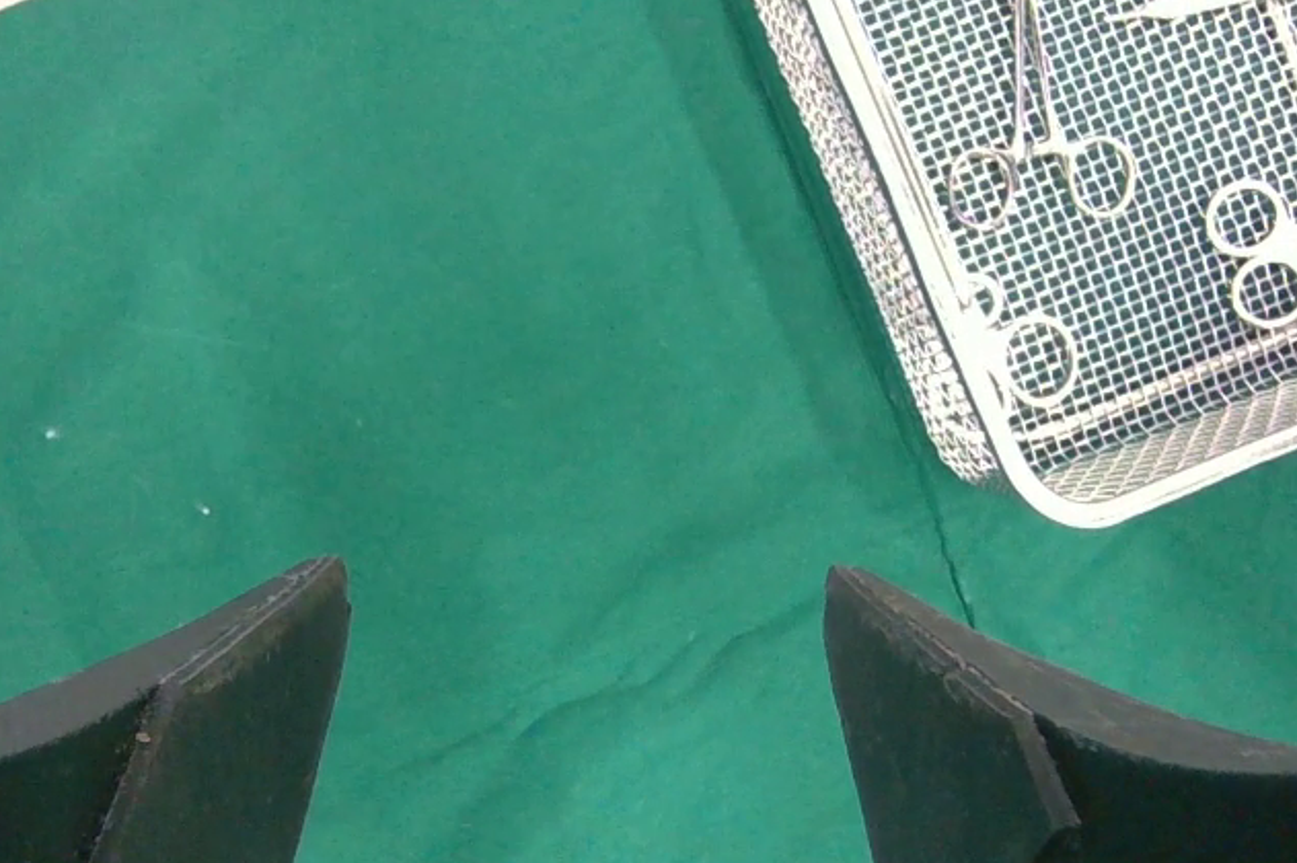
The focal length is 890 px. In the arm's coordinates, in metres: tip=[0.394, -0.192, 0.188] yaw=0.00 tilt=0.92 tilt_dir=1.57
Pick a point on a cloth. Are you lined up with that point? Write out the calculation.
Cloth: pixel (255, 274)
Going straight down, the gripper lands at: (588, 553)
Offset right in the picture ≈ -0.118 m
Offset up in the picture ≈ 0.098 m
Picture right, in the arm's axes = (cos(yaw), sin(yaw)) = (cos(0.00), sin(0.00)) = (1.000, 0.000)
Picture up, in the arm's axes = (-sin(yaw), cos(yaw)) = (0.000, 1.000)
Move = offset right × picture right + offset up × picture up = -0.118 × (1.000, 0.000) + 0.098 × (0.000, 1.000) = (-0.118, 0.098) m
Target = tip + move = (0.394, -0.192) + (-0.118, 0.098) = (0.276, -0.094) m
Distance to move = √((-0.118)² + 0.098²) = 0.153 m
Lined up (within 0.02 m)? 0.153 ≥ 0.02, so no
